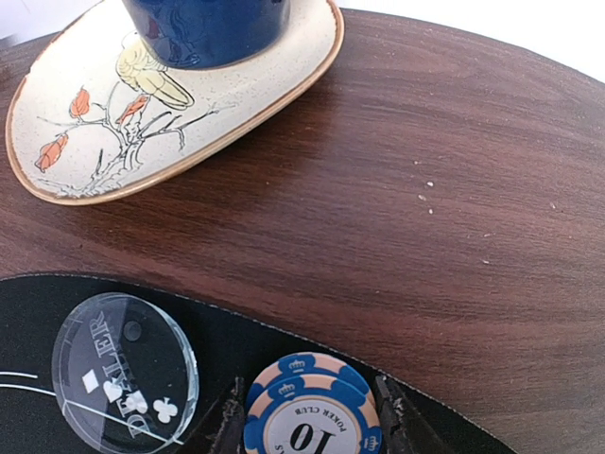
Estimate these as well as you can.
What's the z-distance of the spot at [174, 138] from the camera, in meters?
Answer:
0.13
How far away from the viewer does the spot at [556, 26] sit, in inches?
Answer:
6
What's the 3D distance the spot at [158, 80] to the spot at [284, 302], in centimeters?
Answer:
13
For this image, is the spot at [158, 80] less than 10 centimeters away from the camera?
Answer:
No.
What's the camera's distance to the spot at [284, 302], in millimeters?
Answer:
111
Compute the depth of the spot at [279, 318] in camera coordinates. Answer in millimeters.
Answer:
108
